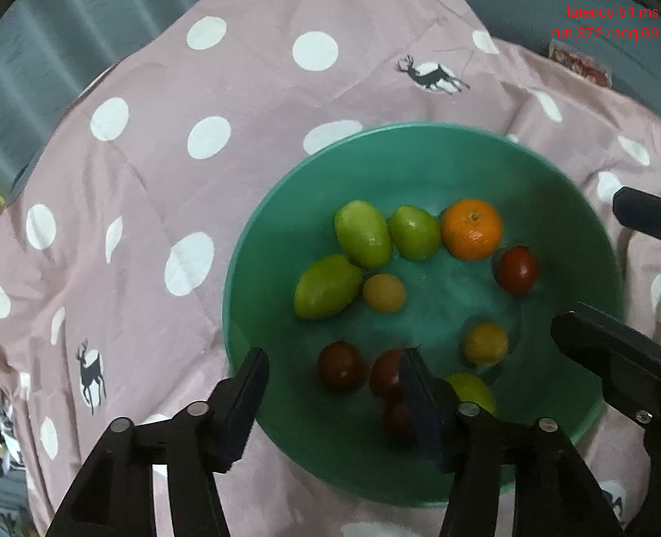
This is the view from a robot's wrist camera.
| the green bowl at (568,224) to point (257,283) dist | 18.7 centimeters |
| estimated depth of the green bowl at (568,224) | 12.2 centimeters |
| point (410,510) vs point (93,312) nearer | Point (410,510) |
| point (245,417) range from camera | 7.9 centimeters |
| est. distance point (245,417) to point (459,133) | 18.9 centimeters |
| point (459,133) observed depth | 15.4 centimeters |
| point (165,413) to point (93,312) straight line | 23.1 centimeters |
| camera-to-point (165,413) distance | 16.2 centimeters |
